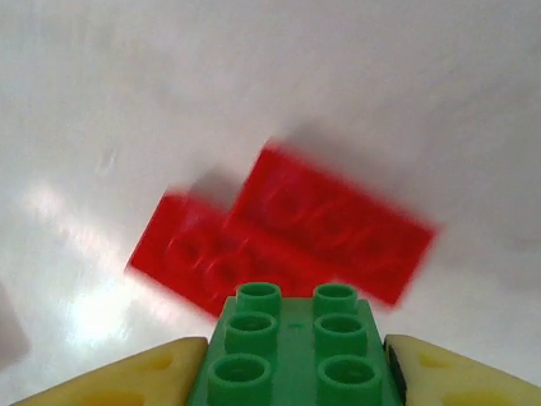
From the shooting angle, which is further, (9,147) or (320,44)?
(9,147)

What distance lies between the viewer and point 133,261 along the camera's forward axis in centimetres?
17.6

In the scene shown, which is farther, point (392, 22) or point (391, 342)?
point (392, 22)

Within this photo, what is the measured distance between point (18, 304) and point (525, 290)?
0.647ft

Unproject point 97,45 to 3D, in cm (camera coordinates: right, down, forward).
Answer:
(-6.8, -6.2, 19.4)

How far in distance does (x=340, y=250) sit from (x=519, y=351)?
8.0cm

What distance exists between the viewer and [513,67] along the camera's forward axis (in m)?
0.174

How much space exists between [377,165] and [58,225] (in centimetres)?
12.8

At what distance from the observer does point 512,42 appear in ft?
0.569

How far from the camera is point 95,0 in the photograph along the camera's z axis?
19.3 centimetres

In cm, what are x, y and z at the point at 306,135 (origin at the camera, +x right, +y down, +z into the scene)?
(1.4, -2.5, 18.6)

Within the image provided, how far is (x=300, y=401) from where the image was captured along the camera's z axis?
0.252 ft

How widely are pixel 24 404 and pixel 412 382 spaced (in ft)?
0.177

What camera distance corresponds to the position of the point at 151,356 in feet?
0.273

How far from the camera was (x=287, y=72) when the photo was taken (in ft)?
0.608

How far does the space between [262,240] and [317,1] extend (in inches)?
3.55

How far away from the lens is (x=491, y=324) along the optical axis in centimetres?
18.3

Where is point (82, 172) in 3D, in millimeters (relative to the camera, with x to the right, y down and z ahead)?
(-74, -12, 200)

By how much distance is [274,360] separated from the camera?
3.45 inches

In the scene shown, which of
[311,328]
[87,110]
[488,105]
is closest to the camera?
[311,328]

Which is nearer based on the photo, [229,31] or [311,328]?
[311,328]

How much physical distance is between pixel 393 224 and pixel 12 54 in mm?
162

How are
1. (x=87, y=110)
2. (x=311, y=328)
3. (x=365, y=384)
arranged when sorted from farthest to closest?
1. (x=87, y=110)
2. (x=311, y=328)
3. (x=365, y=384)
